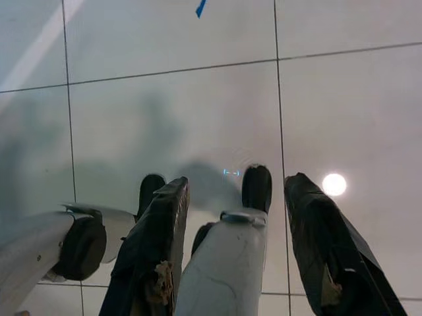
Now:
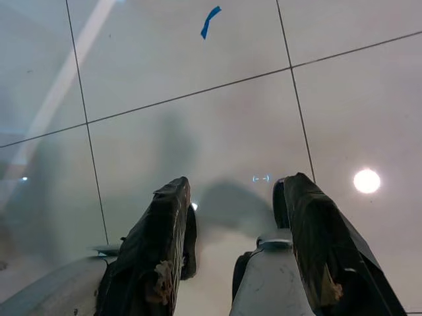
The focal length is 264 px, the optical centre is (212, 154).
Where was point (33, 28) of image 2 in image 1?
out of view
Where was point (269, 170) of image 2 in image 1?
[242, 157]
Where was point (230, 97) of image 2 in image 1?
[216, 80]
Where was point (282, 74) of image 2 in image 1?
[267, 65]
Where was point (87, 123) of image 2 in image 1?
[68, 84]
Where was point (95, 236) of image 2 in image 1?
[62, 200]
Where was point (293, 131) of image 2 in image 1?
[270, 122]
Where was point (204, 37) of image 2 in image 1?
[198, 16]
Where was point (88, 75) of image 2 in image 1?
[74, 35]
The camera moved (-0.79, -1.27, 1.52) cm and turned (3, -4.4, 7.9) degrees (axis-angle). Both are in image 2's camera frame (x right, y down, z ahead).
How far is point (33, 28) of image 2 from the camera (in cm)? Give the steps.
Match in image 1: out of view, so can't triangulate
Depth ≈ 84.6 cm
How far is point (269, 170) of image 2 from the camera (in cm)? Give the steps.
Match in image 1: (242, 157)
Lens distortion: small
Without the rotation = (242, 157) rotated by (-3, 4.4, -7.9) degrees = (264, 165)
Shift in x = 264 - 269 = -5 px, too small to triangulate
Depth ≈ 64.2 cm
